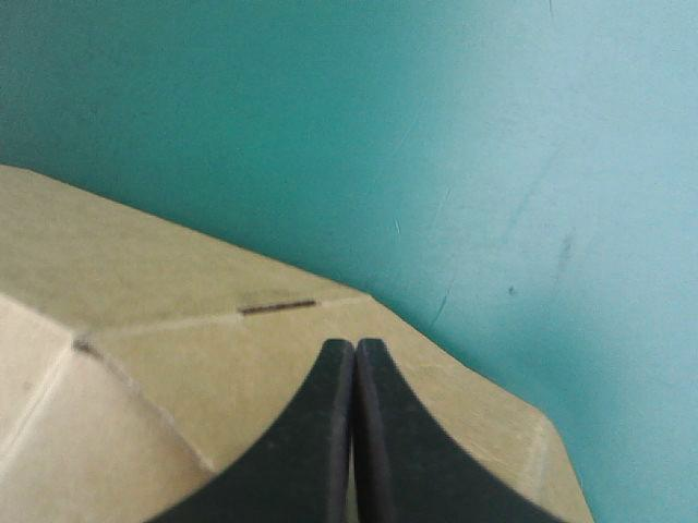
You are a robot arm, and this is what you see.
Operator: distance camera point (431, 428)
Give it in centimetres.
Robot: around 8.3 centimetres
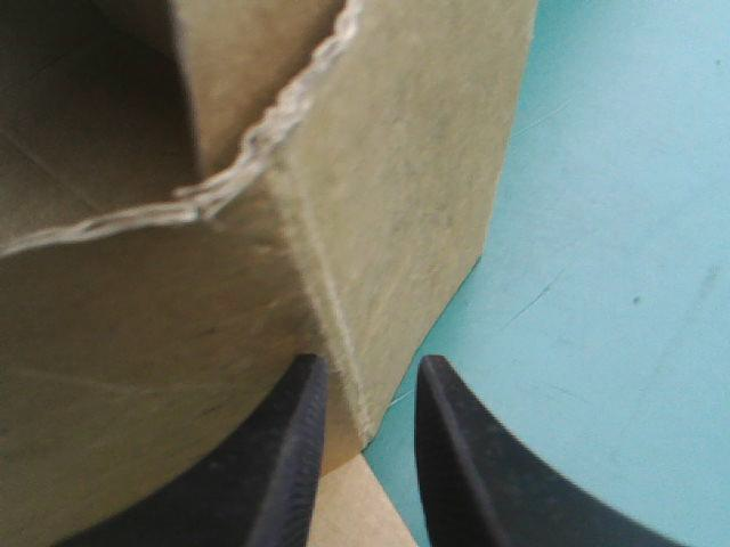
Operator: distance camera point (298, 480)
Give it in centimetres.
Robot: around 8.6 centimetres
